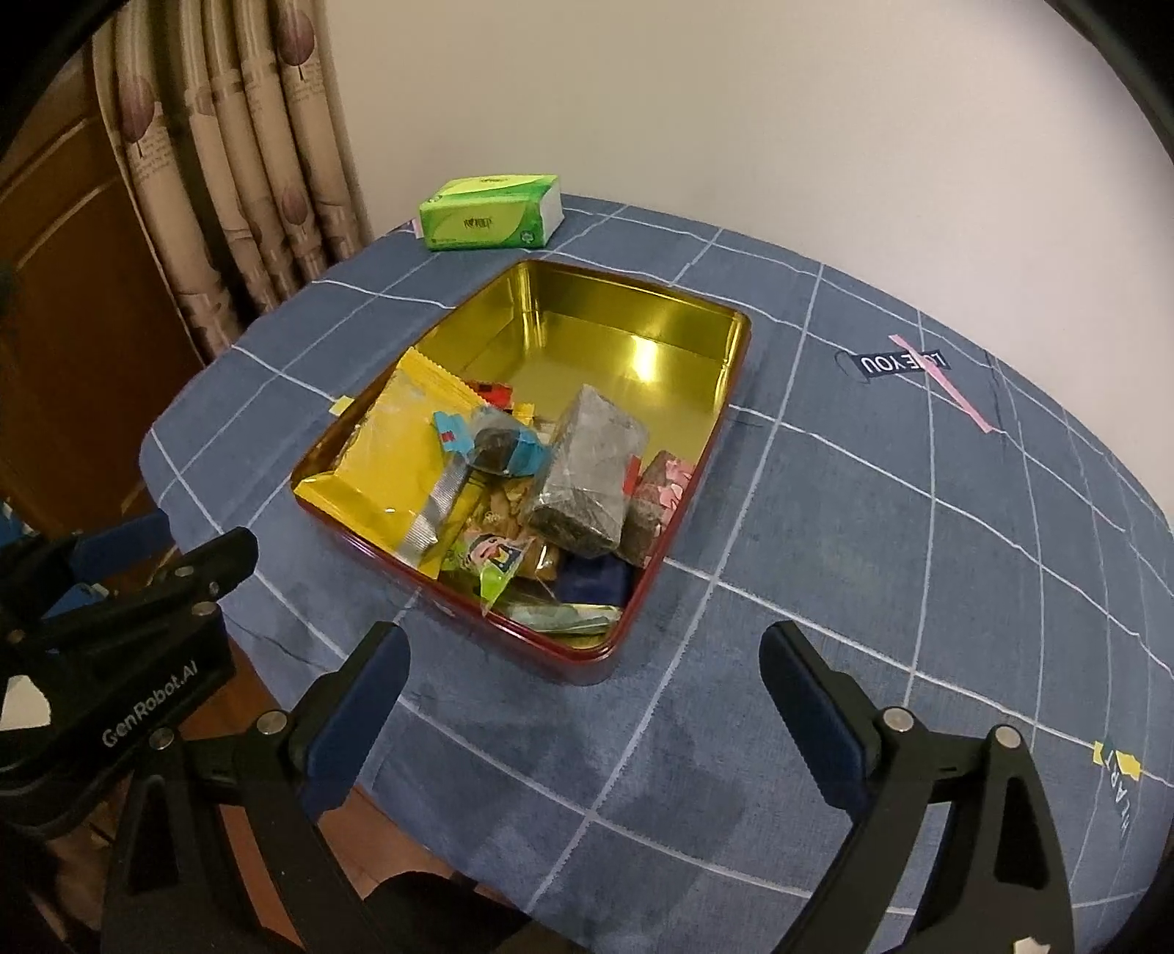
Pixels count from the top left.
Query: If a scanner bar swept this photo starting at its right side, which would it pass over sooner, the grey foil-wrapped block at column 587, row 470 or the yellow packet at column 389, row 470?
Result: The grey foil-wrapped block.
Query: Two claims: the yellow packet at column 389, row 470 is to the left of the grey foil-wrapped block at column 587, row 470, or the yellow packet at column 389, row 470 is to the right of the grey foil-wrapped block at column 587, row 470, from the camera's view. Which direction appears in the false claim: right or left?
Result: Right.
